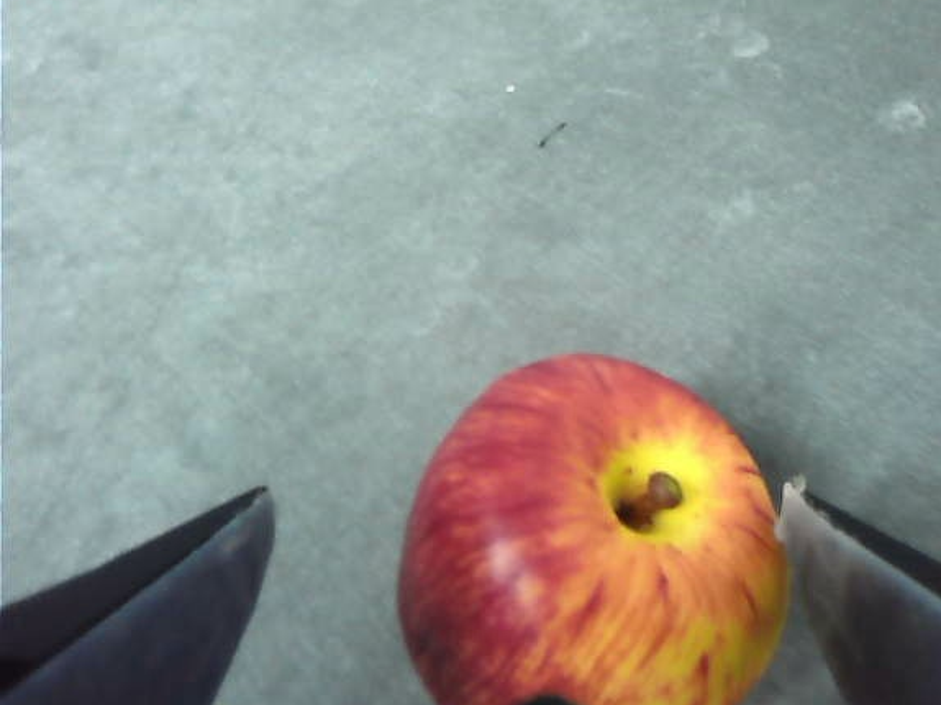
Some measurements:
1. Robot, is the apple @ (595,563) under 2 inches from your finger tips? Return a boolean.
true
